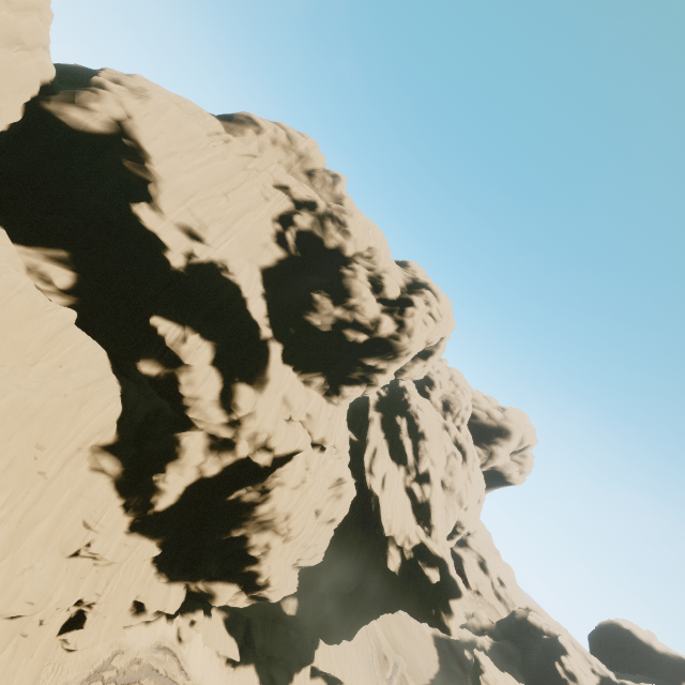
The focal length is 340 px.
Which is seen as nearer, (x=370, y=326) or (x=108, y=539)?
(x=108, y=539)

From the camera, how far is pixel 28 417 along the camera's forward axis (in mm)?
17156

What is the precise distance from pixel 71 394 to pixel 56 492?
19.0 ft

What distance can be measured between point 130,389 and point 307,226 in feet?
71.4

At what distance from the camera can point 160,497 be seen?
2284cm

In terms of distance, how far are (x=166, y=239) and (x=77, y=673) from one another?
91.0 ft

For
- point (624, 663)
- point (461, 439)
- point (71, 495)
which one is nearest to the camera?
point (71, 495)

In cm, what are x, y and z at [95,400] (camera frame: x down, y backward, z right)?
(356, -2091, -1506)

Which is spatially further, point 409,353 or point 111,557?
point 409,353

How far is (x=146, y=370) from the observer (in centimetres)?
2477

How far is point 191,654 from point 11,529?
827 inches

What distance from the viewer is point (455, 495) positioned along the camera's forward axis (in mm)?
48656

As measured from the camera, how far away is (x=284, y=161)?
126 ft

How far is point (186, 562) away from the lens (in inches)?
1073

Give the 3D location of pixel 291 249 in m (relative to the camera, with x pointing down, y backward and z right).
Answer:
(-9.21, -34.06, -5.06)

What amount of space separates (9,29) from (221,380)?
2475cm

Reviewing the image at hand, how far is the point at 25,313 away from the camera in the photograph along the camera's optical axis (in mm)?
17484

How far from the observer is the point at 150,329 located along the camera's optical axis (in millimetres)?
25859

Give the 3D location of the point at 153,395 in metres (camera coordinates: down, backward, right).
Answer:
(4.35, -28.12, -15.51)

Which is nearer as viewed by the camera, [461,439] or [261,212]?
[261,212]

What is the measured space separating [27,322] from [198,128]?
70.1 ft

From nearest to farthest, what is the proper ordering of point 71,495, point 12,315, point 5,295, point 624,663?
point 5,295 → point 12,315 → point 71,495 → point 624,663

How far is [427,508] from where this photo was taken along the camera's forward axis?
45.1 metres
